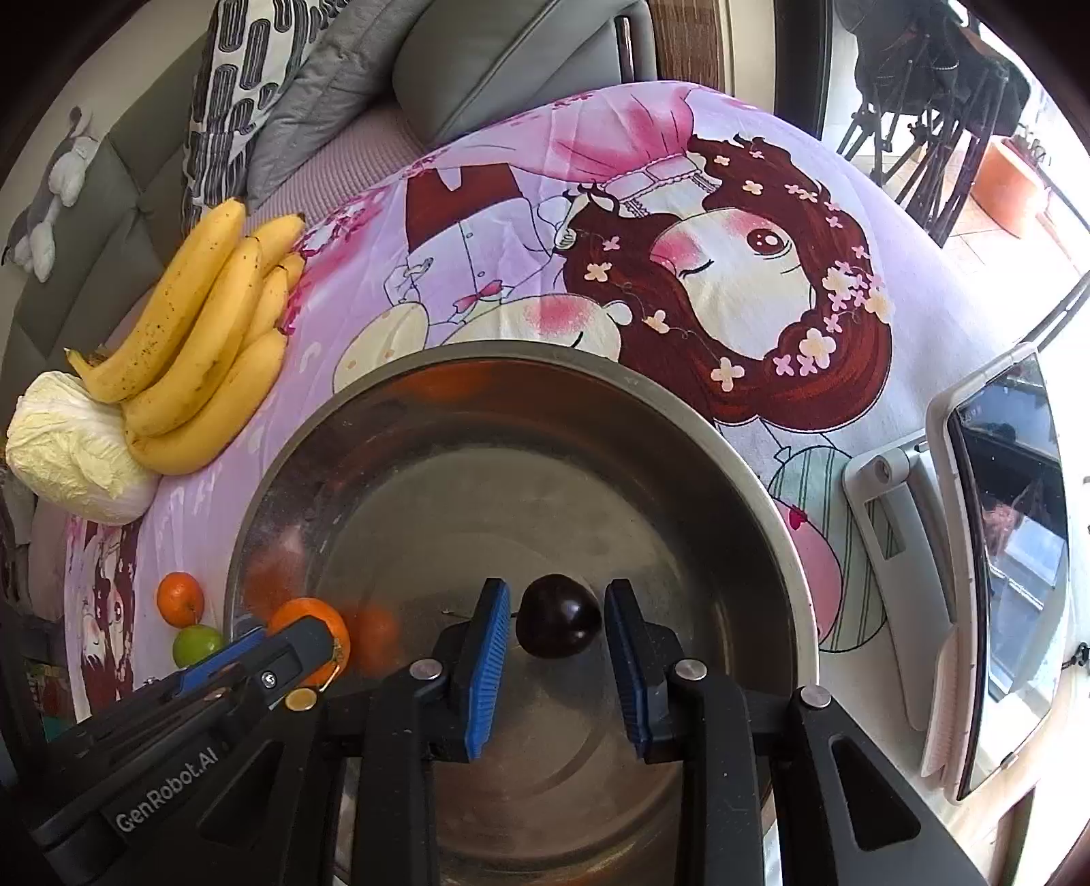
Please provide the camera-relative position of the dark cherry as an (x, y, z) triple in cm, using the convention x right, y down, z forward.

0.2, 4.2, 12.2

